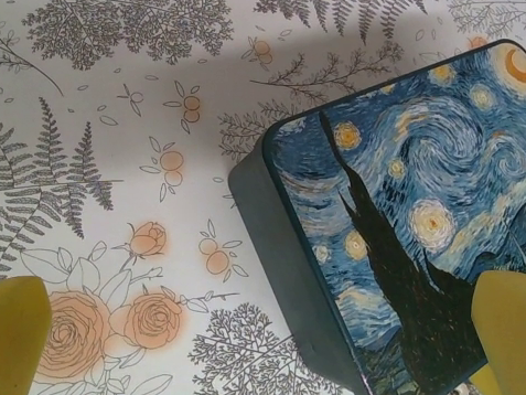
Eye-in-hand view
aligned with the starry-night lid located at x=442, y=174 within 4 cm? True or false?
false

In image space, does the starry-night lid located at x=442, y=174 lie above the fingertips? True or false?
true

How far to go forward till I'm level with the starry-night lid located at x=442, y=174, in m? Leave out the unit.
0.103

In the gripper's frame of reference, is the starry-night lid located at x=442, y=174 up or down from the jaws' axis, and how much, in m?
down: 0.031

